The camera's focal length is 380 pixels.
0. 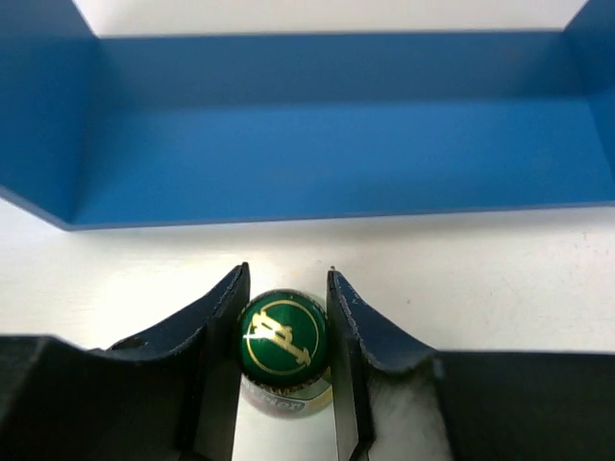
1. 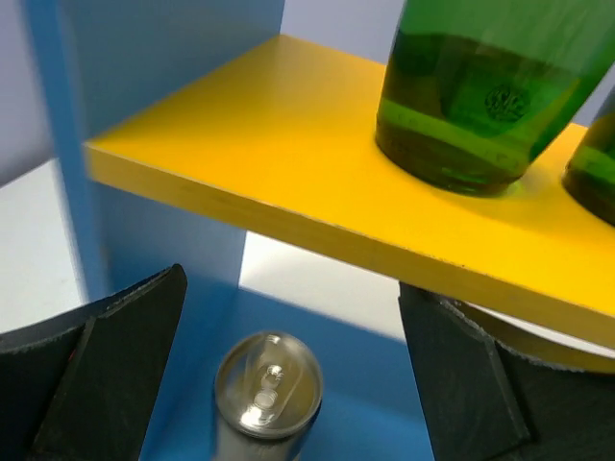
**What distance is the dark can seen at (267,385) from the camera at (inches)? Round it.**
Roughly 7 in.

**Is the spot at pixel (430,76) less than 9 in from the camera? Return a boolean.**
True

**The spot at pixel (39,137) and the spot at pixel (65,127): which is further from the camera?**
The spot at pixel (39,137).

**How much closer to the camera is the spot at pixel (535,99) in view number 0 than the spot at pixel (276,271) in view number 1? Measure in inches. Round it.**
4 in.

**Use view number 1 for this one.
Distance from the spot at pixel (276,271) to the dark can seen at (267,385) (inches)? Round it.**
Roughly 11 in.

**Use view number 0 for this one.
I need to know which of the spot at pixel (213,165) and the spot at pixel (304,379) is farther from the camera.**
The spot at pixel (213,165).

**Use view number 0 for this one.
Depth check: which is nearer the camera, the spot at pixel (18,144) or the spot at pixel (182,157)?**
The spot at pixel (18,144).

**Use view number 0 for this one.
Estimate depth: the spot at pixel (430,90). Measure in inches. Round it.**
Roughly 14 in.

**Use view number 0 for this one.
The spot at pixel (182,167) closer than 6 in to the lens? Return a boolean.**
False

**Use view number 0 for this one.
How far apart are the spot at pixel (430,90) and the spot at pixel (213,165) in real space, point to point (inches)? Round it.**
Roughly 9 in.

